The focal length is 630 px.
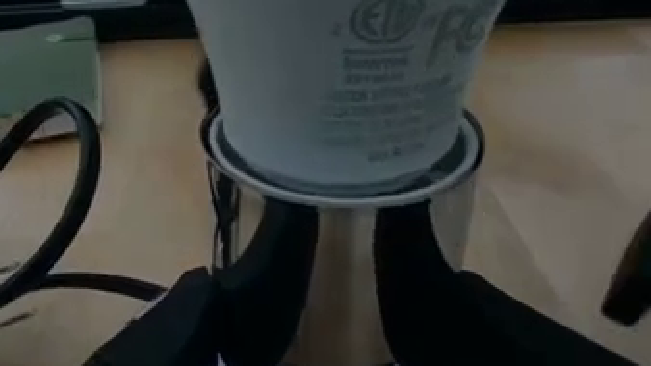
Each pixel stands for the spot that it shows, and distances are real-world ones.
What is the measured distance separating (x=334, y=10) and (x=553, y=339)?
0.049 meters

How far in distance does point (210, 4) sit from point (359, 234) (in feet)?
0.120

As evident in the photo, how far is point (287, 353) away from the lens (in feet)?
0.320

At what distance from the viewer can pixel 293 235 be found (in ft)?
0.288

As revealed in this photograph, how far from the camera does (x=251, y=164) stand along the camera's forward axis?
9.0 centimetres

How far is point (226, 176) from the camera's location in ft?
0.293

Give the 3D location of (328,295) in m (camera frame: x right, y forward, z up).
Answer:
(0.000, 0.092, -0.017)

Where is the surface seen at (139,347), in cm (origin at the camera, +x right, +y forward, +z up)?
(-2.3, 7.4, -2.0)

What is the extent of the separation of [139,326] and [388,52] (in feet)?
0.157

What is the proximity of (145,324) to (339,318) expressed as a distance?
29 millimetres

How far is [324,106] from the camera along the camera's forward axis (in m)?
0.079

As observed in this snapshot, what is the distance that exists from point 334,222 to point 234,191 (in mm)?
15

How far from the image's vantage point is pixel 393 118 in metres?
0.082

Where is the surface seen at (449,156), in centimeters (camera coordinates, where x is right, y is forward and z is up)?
(1.8, 9.4, 0.4)

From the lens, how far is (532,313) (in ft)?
0.296

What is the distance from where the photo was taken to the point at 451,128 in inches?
3.58

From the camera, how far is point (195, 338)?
0.264ft
